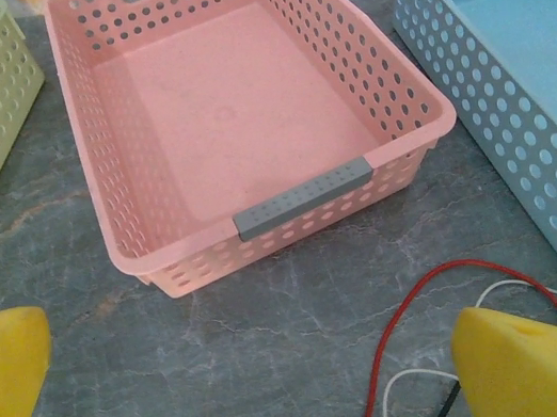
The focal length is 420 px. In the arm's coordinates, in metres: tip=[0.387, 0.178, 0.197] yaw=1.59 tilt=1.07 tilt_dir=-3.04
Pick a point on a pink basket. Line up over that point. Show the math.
Pink basket: pixel (243, 110)
Spot straight below the gripper: (299, 409)
Offset right in the picture ≈ -0.032 m
Offset up in the picture ≈ 0.228 m
Picture right, in the arm's axes = (cos(yaw), sin(yaw)) = (cos(1.59), sin(1.59)) = (-0.019, 1.000)
Picture up, in the arm's axes = (-sin(yaw), cos(yaw)) = (-1.000, -0.019)
Move = offset right × picture right + offset up × picture up = -0.032 × (-0.019, 1.000) + 0.228 × (-1.000, -0.019) = (-0.227, -0.036) m
Target = tip + move = (0.387, 0.178) + (-0.227, -0.036) = (0.160, 0.142) m
Distance to move = √((-0.227)² + (-0.036)²) = 0.230 m
Lined up before the move (within 0.02 m)? 0.230 ≥ 0.02, so no
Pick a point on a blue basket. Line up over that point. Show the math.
Blue basket: pixel (491, 19)
Spot straight below the gripper: (299, 409)
Offset right in the picture ≈ 0.203 m
Offset up in the picture ≈ 0.314 m
Picture right, in the arm's axes = (cos(yaw), sin(yaw)) = (cos(1.59), sin(1.59)) = (-0.019, 1.000)
Picture up, in the arm's axes = (-sin(yaw), cos(yaw)) = (-1.000, -0.019)
Move = offset right × picture right + offset up × picture up = 0.203 × (-0.019, 1.000) + 0.314 × (-1.000, -0.019) = (-0.318, 0.197) m
Target = tip + move = (0.387, 0.178) + (-0.318, 0.197) = (0.069, 0.375) m
Distance to move = √((-0.318)² + 0.197²) = 0.374 m
Lined up before the move (within 0.02 m)? 0.374 ≥ 0.02, so no
